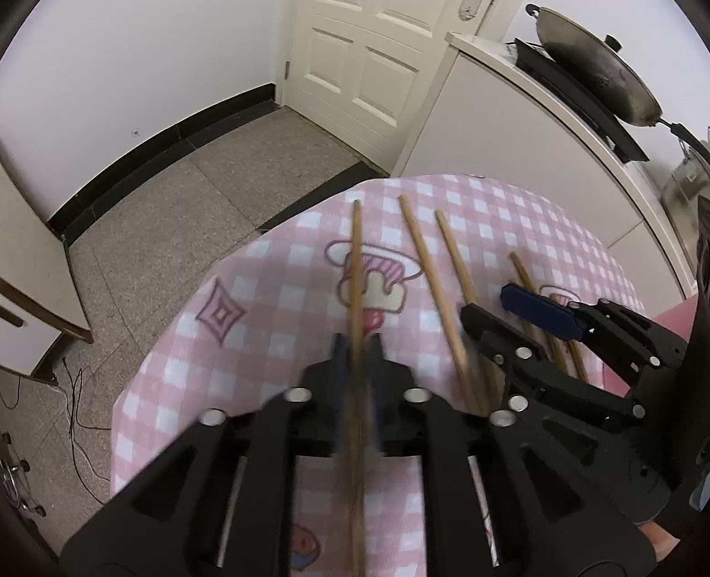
- I want the depth gap: how far behind the surface at x=450, y=383 is the surface at x=174, y=261?
- around 68 cm
- Give me the direct distance from the surface at x=450, y=383 to the chopstick at x=356, y=283.
- around 7 cm
- Give the 3D distance separating the surface at x=243, y=143 and the surface at x=293, y=309.
- around 128 cm
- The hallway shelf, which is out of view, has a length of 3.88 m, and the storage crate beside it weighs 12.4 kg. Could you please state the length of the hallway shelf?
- The hallway shelf is 3.88 m long.
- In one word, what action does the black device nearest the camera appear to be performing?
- Grasping
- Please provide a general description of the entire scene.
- Several thin wooden sticks lie on a pink and white checked cloth decorated with cartoon designs, with black gripper jaws in the foreground and another black mechanical device on the right. Behind the cloth are a grey tiled floor, a white panelled door and a white cabinet. A metal pan with a lid rests on top of the cabinet.
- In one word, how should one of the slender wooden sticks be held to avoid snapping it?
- Gently
